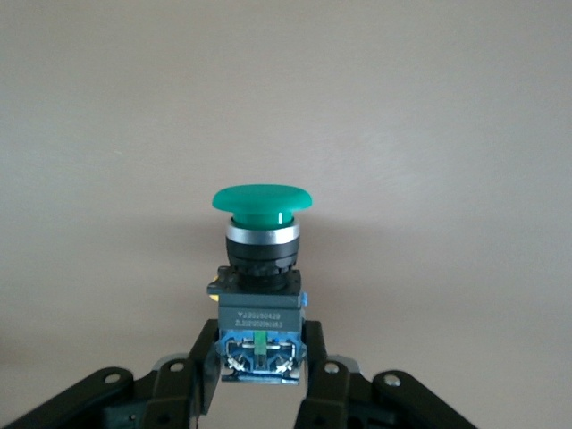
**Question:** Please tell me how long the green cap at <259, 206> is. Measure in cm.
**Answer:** 4 centimeters

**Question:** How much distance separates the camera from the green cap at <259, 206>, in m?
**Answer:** 0.13 meters

